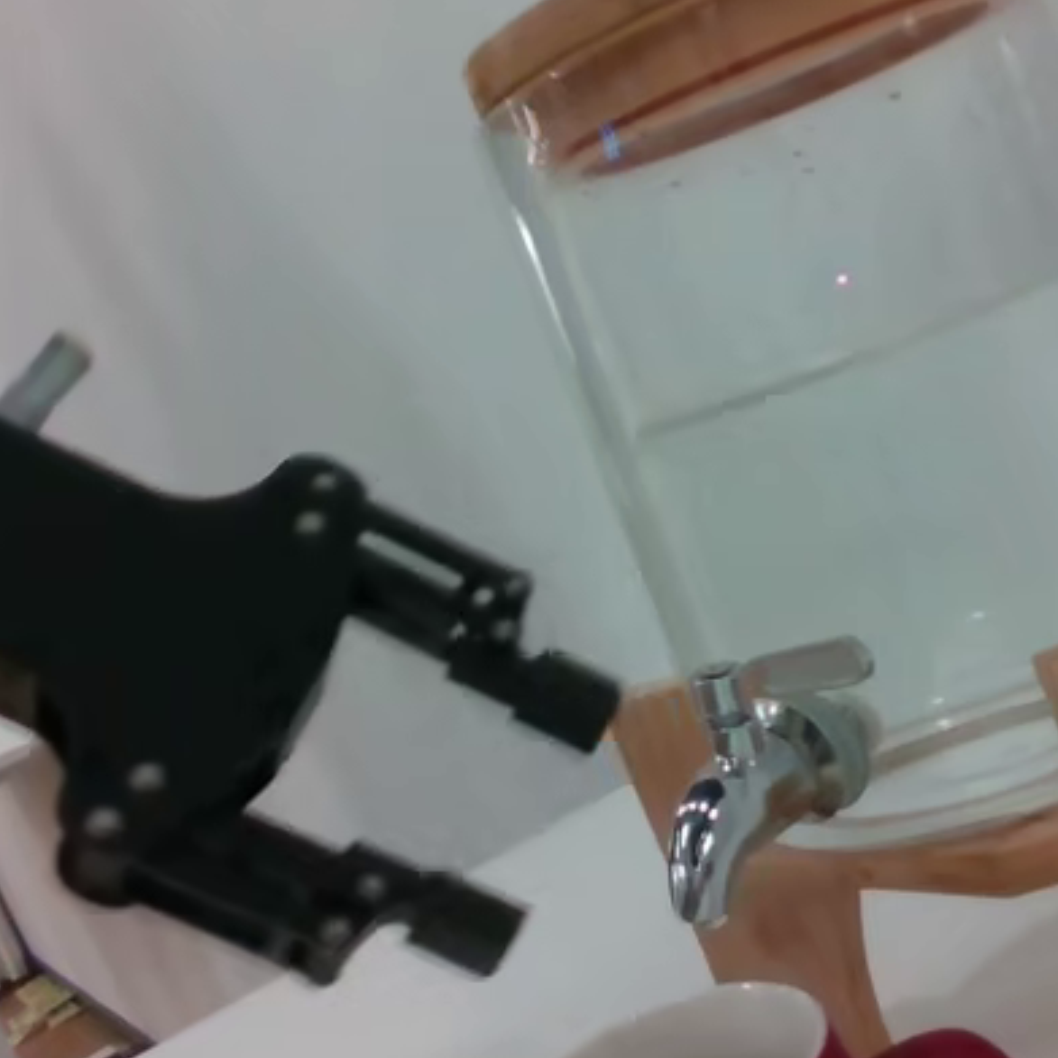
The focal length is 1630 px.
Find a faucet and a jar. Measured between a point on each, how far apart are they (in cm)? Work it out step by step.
Faucet: at (794, 742), depth ≈ 41.5 cm
Jar: at (807, 188), depth ≈ 38.9 cm
Difference in the image plane ≈ 13.5 cm
Depth difference = 41.5 − 38.9 = 2.6 cm
Total distance = √(difference in the image plane² + depth difference²) = √(13.5² + 2.6²) = 13.7 cm
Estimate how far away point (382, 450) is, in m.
1.080
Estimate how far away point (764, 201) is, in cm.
39.1
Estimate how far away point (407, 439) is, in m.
1.047
